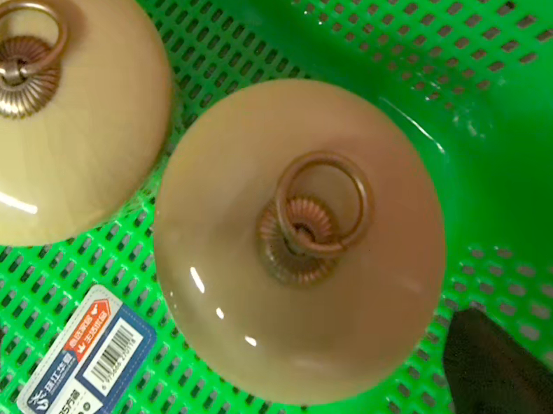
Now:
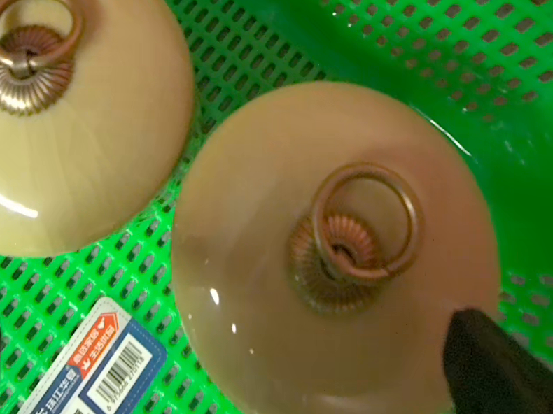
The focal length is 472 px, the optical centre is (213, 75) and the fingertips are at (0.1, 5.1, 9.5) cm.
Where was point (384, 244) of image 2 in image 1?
[340, 221]
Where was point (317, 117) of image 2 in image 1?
[288, 113]
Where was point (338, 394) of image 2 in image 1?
[306, 356]
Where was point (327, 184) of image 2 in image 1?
[289, 171]
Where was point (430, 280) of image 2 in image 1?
[380, 253]
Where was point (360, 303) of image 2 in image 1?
[319, 274]
